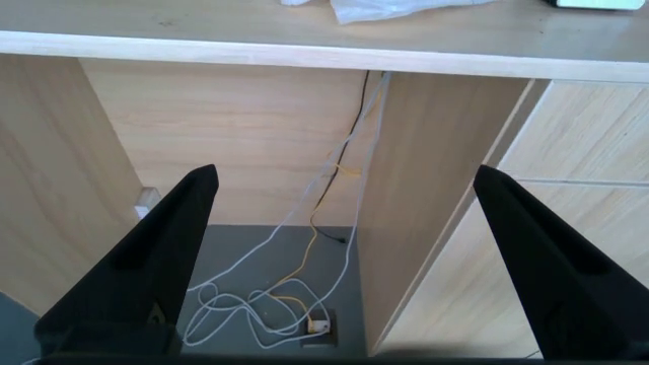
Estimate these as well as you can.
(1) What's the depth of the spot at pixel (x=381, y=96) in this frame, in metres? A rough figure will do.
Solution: 0.83
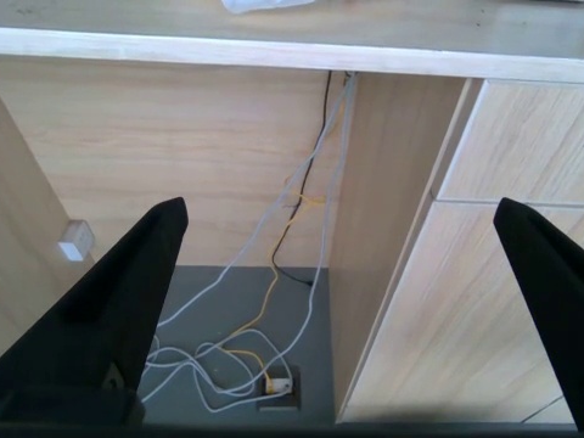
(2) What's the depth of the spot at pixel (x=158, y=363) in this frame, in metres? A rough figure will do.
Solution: 1.10
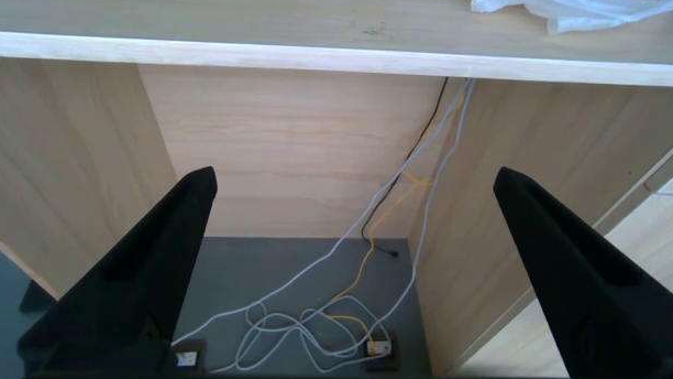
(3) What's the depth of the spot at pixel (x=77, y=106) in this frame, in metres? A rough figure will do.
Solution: 0.61
